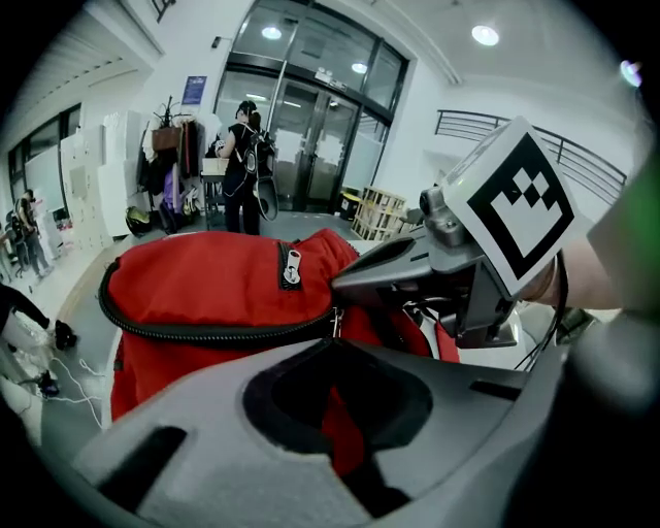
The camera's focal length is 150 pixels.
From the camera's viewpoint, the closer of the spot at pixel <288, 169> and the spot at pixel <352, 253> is the spot at pixel <352, 253>.
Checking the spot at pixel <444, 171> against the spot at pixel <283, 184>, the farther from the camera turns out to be the spot at pixel <444, 171>.
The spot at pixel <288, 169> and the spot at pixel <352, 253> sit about 2.97 m from each other.
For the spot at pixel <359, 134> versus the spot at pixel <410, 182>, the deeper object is the spot at pixel <410, 182>.
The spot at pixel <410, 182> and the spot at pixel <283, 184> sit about 3.23 m from each other.
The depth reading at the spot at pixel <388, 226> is 2.51 m.
